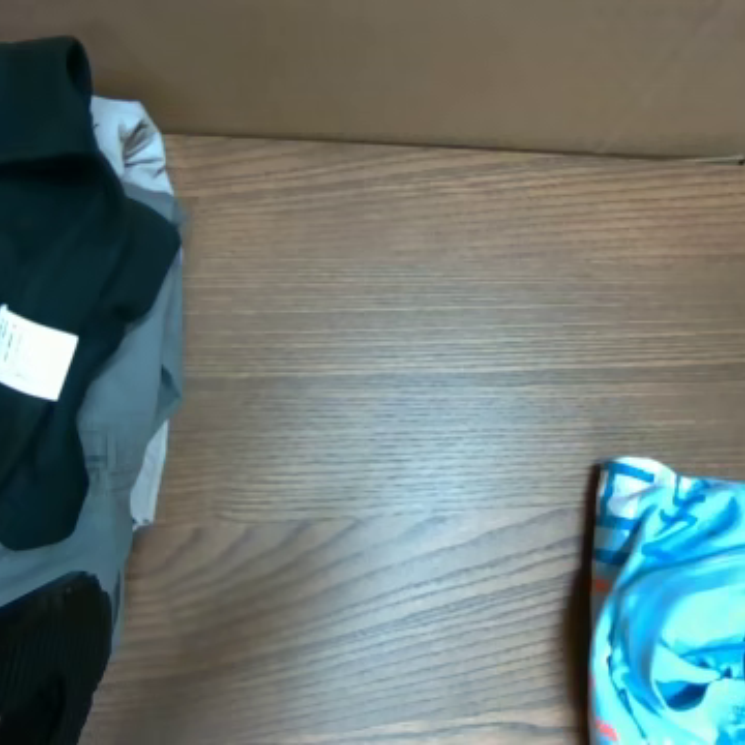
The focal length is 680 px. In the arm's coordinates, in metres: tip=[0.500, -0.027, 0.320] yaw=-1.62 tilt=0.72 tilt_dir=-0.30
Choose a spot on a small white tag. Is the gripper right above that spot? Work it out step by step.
Small white tag: pixel (27, 354)
Spot straight below the gripper: (316, 552)
Error right in the image ~ -0.117 m
Error up in the image ~ 0.074 m
Image right, in the arm's axes = (cos(yaw), sin(yaw)) = (cos(-1.62), sin(-1.62)) = (-0.049, -0.999)
Image up, in the arm's axes = (-sin(yaw), cos(yaw)) = (0.999, -0.049)
Move = error right * image right + error up * image up = -0.117 * (-0.049, -0.999) + 0.074 * (0.999, -0.049) = (0.080, 0.113) m
Target = tip + move = (0.500, -0.027) + (0.080, 0.113) = (0.580, 0.086) m
Length of the move = sqrt(0.080**2 + 0.113**2) = 0.138 m
Lined up (within 0.02 m)? 0.138 >= 0.02, so no
